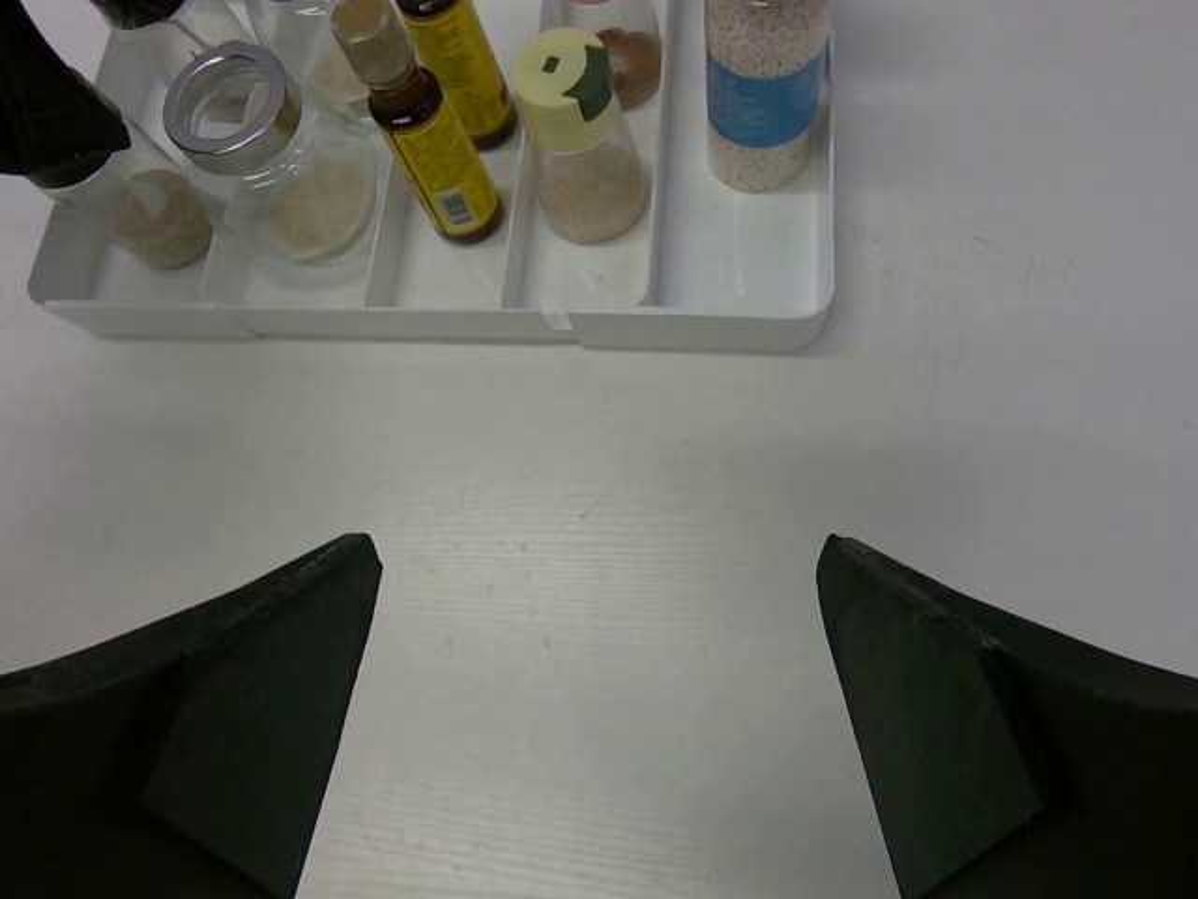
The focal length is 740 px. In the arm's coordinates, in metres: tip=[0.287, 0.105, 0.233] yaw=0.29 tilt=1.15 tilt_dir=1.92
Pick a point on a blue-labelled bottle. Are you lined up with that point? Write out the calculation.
Blue-labelled bottle: pixel (766, 85)
Going straight down, the gripper lands at: (667, 621)
Offset right in the image ≈ 0.060 m
Offset up in the image ≈ 0.243 m
Image right, in the arm's axes = (cos(yaw), sin(yaw)) = (cos(0.29), sin(0.29)) = (0.958, 0.286)
Image up, in the arm's axes = (-sin(yaw), cos(yaw)) = (-0.286, 0.958)
Move = offset right * image right + offset up * image up = 0.060 * (0.958, 0.286) + 0.243 * (-0.286, 0.958) = (-0.012, 0.250) m
Target = tip + move = (0.287, 0.105) + (-0.012, 0.250) = (0.275, 0.355) m
Length of the move = sqrt((-0.012)^2 + 0.250^2) = 0.250 m
Lined up (within 0.02 m)? 0.250 >= 0.02, so no
